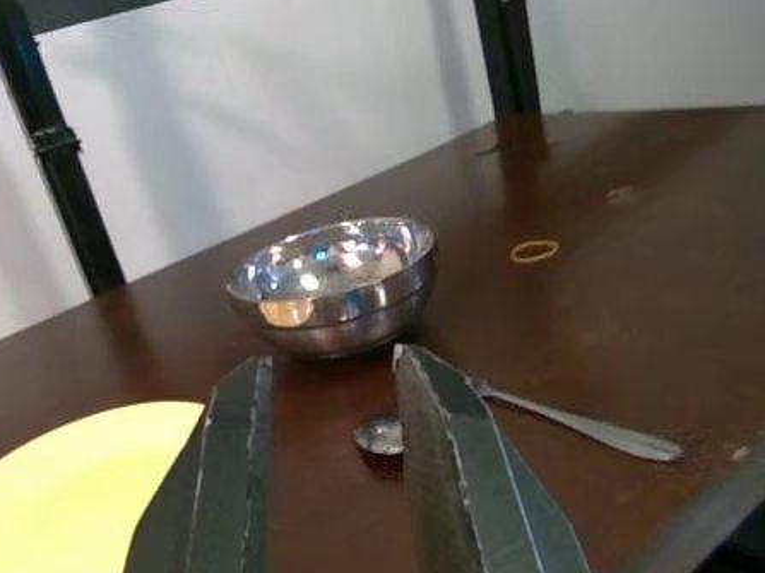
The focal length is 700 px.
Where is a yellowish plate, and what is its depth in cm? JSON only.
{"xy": [24, 548], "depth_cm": 39.7}
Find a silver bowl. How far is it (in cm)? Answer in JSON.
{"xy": [302, 305], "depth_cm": 46.9}
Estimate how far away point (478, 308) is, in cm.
51.4
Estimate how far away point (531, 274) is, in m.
0.54
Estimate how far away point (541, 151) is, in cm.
85.4
